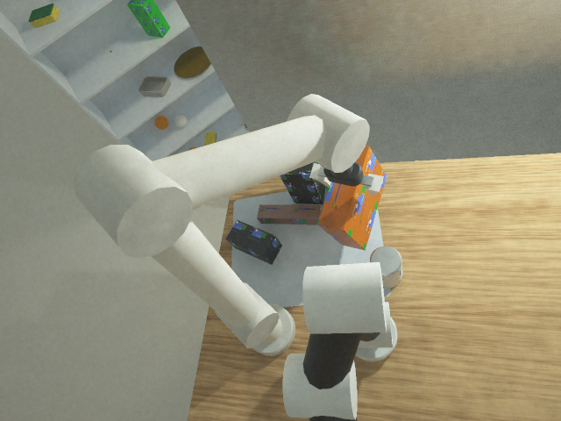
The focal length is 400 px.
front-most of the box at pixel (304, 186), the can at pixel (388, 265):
can
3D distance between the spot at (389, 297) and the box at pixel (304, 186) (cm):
36
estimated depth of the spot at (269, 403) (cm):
97
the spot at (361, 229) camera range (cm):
95
